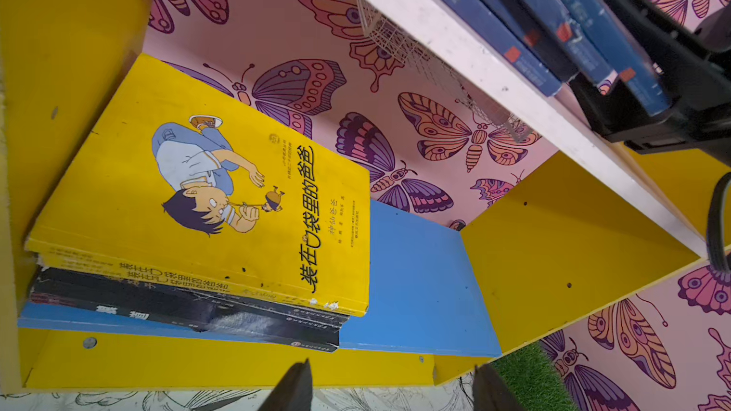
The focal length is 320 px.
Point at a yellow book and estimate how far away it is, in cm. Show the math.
Pixel: (234, 211)
Opposite edges: (194, 288), (225, 95)
Size in pixels = √((225 − 194)² + (288 − 95)²) = 195 px
True size ≈ 14.6 cm
Depth = focal length × true size ÷ size in pixels = 320 × 14.6 ÷ 195 = 24.0 cm
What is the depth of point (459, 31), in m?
0.115
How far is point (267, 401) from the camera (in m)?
0.077
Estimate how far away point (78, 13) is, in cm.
13.8
